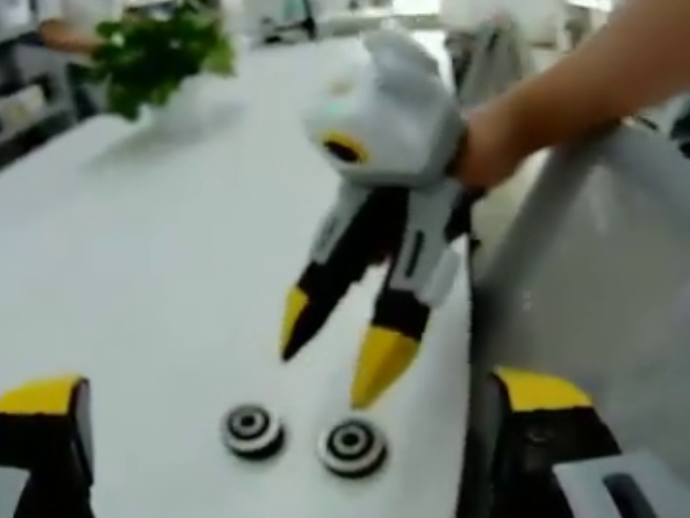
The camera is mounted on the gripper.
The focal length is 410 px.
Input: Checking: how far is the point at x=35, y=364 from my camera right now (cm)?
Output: Roughly 32.5 cm.
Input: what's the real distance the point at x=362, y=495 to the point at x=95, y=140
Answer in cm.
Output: It's about 108.7 cm.
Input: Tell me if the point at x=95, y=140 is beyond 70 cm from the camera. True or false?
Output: true
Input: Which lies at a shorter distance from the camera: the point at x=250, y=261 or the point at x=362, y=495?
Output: The point at x=362, y=495 is closer.
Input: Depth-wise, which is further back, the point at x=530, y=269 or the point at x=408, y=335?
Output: It's the point at x=530, y=269.
